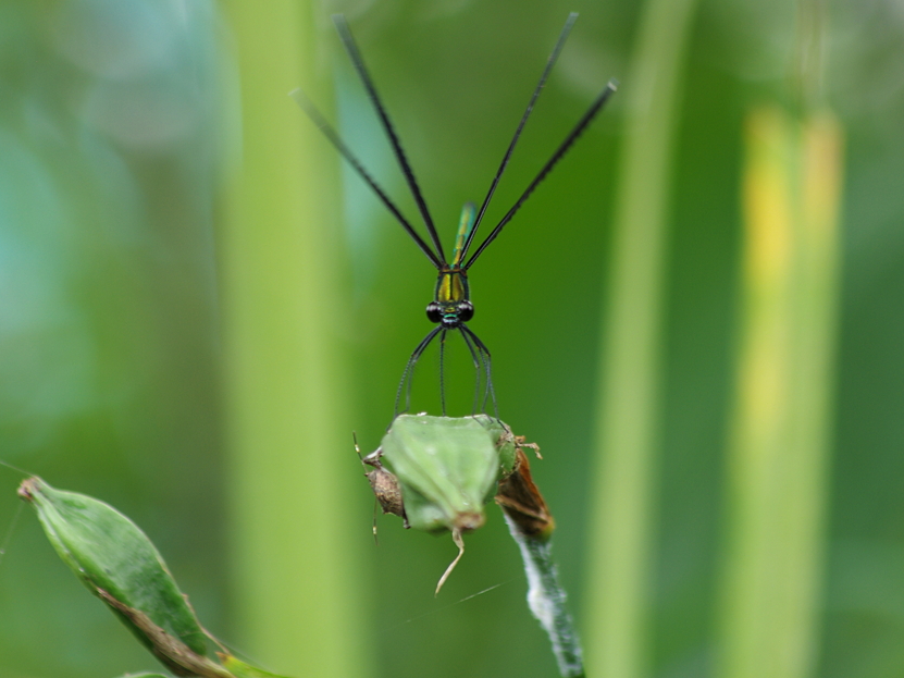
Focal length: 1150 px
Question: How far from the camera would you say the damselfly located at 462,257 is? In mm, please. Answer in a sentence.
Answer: From where the picture was taken, the damselfly located at 462,257 is about 144 mm away.

